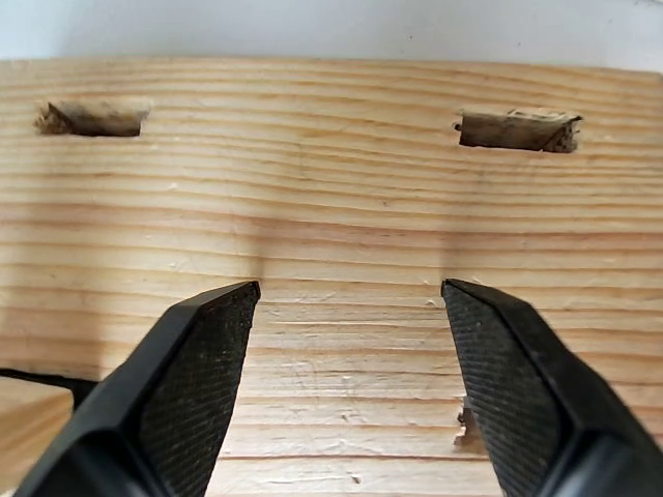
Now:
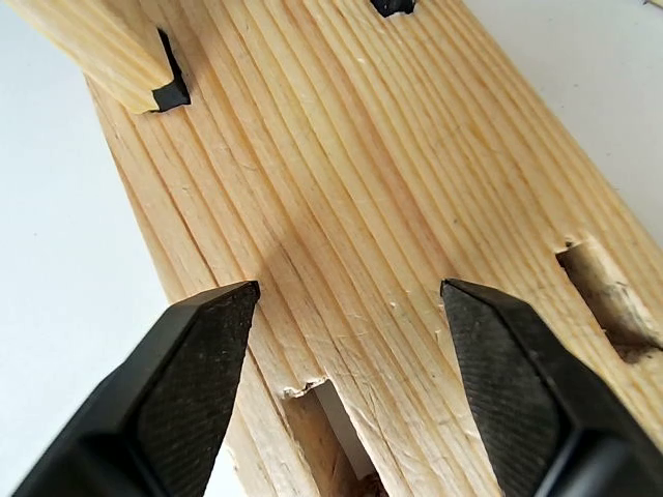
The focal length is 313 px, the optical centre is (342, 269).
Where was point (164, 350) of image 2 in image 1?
on the gripper
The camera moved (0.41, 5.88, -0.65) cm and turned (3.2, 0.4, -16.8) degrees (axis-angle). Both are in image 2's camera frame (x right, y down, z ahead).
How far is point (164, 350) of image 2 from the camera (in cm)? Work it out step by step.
Match in image 1: it moves with the camera, so can't triangulate
Estimated depth: about 6.0 cm
